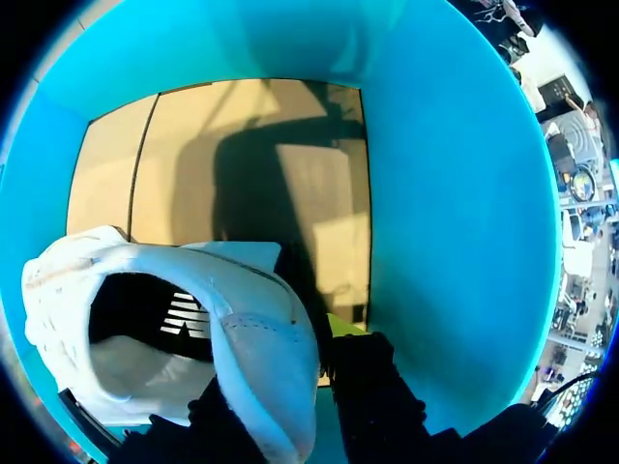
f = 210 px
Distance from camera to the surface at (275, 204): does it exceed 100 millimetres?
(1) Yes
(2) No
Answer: 1
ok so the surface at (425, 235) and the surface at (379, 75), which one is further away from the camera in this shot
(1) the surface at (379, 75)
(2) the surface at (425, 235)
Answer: 1
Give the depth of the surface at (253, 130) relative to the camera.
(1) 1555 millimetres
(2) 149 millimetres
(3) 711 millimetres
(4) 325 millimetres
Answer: 2
